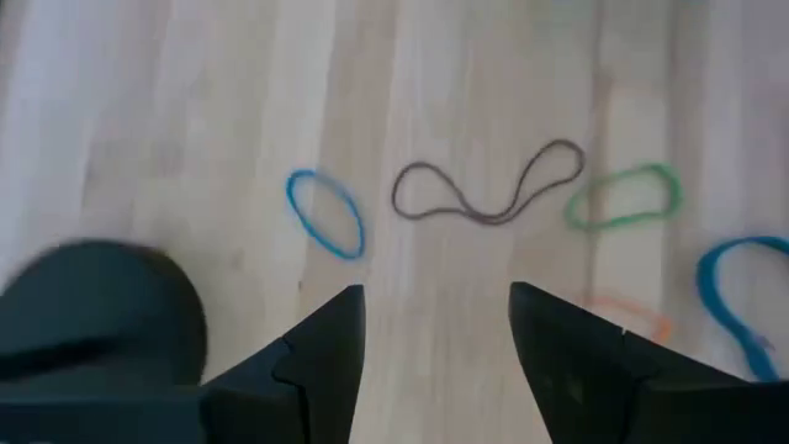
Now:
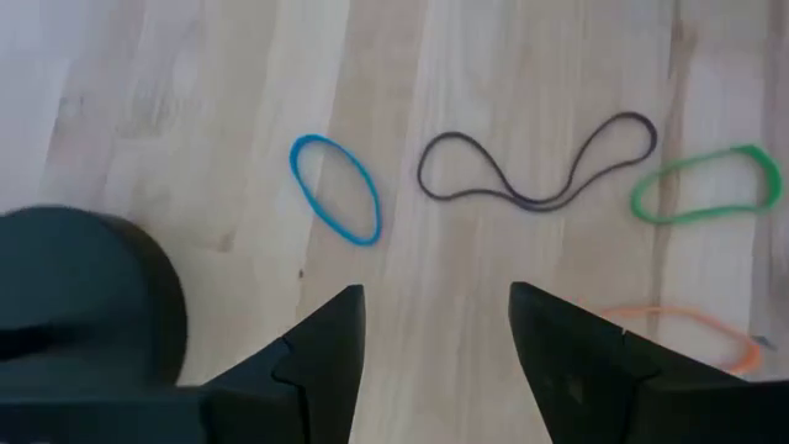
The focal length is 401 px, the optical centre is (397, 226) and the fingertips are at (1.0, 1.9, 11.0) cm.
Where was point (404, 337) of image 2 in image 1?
[388, 334]
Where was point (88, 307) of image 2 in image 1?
[124, 322]
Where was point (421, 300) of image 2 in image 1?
[399, 303]
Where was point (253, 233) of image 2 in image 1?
[258, 253]
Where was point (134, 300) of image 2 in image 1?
[160, 314]
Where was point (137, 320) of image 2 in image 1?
[164, 331]
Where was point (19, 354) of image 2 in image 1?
[70, 363]
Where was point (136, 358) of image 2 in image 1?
[164, 363]
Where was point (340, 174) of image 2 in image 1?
[328, 201]
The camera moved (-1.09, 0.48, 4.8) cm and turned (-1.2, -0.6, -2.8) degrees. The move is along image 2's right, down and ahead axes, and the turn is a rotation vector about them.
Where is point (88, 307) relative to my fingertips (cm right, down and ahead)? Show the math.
Match in image 1: (124, 322)
Lens distortion: small
Corrected for the turn = (124, 322) rotated by (1.2, 0.6, 2.8) degrees = (127, 299)
Shift in x = 127 − 88 = 39 px
Pixels from centre = 127 − 397 = -270 px
Depth = (focal length × move right − pixels from centre × move ahead) ÷ shift = (401 × (-1.09) − (-270) × 4.8) ÷ 39 = (-437.09 − (-1296)) ÷ 39 = 858.91 ÷ 39 = 22.0 cm
Right of the camera ≈ -17.2 cm
Down from the camera ≈ 4.6 cm
From the fingertips = (right, down, depth) − fingertips = (-17.2, 4.6, 22.0) − (1.0, 1.9, 11.0) = (-18.2, 2.7, 11.0) cm
Is that point where the fingertips would close? no
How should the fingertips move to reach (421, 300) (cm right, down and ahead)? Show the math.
Match in image 1: (399, 303)
Lens distortion: small
Corrected for the turn = (399, 303) rotated by (1.2, 0.6, 2.8) degrees = (400, 294)
Shift in x = 400 − 421 = -21 px
Pixels from centre = 400 − 397 = 3 px
Depth = (focal length × move right − pixels from centre × move ahead) ÷ shift = (401 × (-1.09) − 3 × 4.8) ÷ (-21) = (-437.09 − 14.4) ÷ (-21) = -451.49 ÷ (-21) = 21.5 cm
Right of the camera = (x − centre x) × depth ÷ focal length = (421 − 397) × 21.5 ÷ 401 = 1.3 cm
Down from the camera = (y − centre y) × depth ÷ focal length = (300 − 226) × 21.5 ÷ 401 = 4.0 cm
From the fingertips = (right, down, depth) − fingertips = (1.3, 4.0, 21.5) − (1.0, 1.9, 11.0) = (0.3, 2.1, 10.5) cm
Is that point where the fingertips would close? no
